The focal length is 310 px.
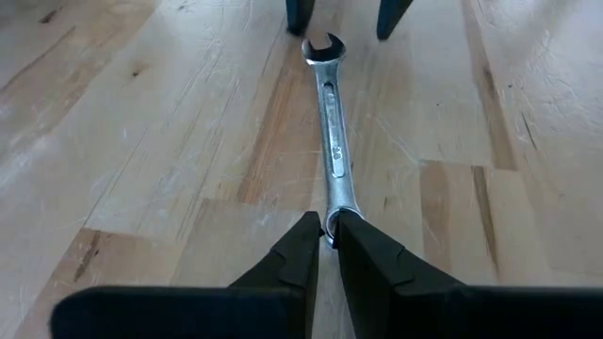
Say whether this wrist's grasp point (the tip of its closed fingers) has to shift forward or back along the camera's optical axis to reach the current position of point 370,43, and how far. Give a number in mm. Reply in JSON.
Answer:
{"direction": "forward", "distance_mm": 38}

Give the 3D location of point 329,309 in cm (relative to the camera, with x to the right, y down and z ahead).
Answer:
(0.7, 4.0, 8.8)

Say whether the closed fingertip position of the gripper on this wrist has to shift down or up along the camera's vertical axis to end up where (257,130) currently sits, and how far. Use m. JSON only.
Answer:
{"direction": "up", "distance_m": 0.035}

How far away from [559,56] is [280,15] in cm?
13.6

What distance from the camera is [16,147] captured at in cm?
12.2

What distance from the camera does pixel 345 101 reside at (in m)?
0.127

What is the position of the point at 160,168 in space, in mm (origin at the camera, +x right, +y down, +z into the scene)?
(-53, -1, 113)

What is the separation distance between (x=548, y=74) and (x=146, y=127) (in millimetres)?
174

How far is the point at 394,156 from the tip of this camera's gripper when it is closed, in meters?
0.034

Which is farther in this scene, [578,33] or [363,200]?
[578,33]

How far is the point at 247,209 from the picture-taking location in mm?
103

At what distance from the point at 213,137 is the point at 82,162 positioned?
0.165 ft

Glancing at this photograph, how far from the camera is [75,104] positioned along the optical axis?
13.4 cm

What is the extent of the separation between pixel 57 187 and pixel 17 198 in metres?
0.014

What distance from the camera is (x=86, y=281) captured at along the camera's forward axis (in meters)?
0.093

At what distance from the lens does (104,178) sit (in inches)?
4.39

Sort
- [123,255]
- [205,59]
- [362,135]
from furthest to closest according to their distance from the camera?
[205,59], [362,135], [123,255]

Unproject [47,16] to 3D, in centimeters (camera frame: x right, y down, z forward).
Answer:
(-14.4, -8.8, 17.1)

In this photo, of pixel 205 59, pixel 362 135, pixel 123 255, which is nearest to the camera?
pixel 123 255

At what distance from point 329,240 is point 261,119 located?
56 mm

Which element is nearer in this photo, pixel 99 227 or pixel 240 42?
pixel 99 227

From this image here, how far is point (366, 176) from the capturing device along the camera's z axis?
4.24 inches

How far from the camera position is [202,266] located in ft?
0.309

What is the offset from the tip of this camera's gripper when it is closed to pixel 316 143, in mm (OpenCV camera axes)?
(-5, -30, 7)

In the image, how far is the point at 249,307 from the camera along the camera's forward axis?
0.115ft

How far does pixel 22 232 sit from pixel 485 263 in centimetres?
15.1

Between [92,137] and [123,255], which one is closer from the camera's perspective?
[123,255]
